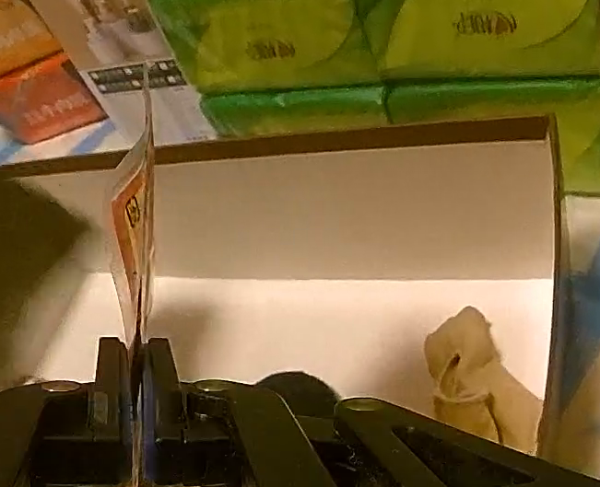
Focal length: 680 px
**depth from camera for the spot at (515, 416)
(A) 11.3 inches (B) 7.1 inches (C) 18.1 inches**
A

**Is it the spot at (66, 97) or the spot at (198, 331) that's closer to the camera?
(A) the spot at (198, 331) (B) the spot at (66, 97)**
A

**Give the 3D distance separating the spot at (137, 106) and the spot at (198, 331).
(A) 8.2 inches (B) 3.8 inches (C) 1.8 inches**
A

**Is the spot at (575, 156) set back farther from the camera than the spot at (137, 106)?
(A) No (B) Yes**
A

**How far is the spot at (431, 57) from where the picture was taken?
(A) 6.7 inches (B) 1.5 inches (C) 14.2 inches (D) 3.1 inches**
C

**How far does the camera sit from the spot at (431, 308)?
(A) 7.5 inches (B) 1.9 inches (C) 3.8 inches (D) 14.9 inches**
D

